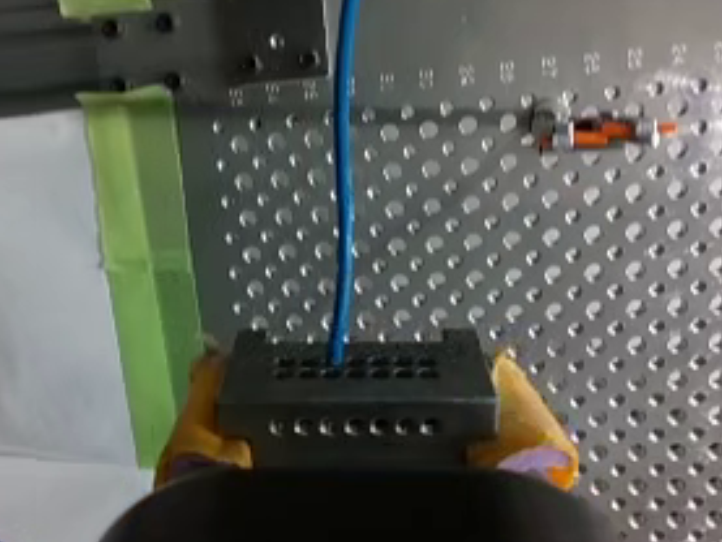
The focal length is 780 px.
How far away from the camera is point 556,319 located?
0.415m

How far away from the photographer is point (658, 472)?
428mm

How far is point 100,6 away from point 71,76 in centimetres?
4.2

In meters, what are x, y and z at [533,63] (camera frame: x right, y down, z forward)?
(0.084, -0.102, 0.390)

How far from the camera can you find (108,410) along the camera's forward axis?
45.7 centimetres

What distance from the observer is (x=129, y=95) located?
0.415 metres

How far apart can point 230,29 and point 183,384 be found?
197 millimetres

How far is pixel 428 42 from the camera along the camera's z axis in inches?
15.49

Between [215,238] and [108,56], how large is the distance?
110 mm

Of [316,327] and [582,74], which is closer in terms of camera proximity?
[582,74]

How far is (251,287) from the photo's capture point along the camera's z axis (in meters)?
0.432

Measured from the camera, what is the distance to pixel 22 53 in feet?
1.391

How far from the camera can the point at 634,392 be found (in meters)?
0.418

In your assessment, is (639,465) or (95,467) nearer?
(639,465)

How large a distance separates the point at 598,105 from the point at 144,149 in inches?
9.28

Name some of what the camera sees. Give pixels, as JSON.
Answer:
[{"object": "dark connector", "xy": [355, 397]}, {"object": "blue cable", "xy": [342, 181]}]

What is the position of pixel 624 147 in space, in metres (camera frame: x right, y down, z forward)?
(0.130, -0.061, 0.393)

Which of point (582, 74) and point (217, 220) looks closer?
point (582, 74)
